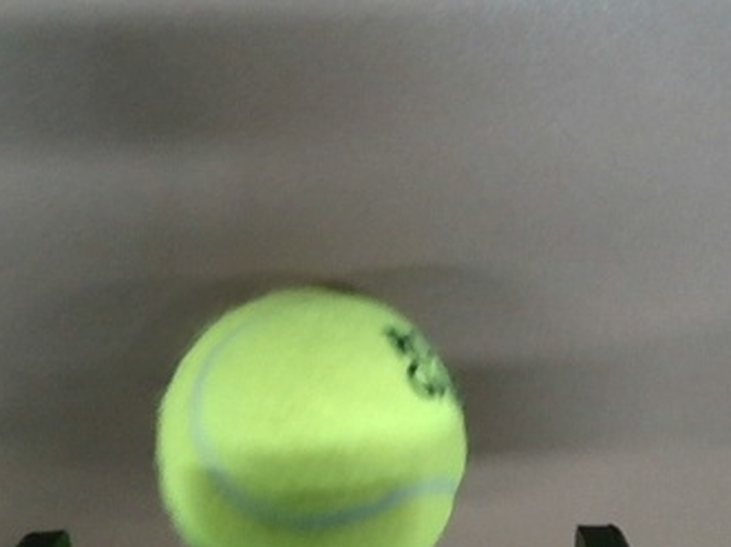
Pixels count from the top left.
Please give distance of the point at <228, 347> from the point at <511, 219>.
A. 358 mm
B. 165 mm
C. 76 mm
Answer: C.
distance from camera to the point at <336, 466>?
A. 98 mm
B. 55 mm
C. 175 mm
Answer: C.
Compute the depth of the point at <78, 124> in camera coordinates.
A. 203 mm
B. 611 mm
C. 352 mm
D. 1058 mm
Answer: A.
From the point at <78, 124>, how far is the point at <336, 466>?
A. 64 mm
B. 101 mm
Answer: B.
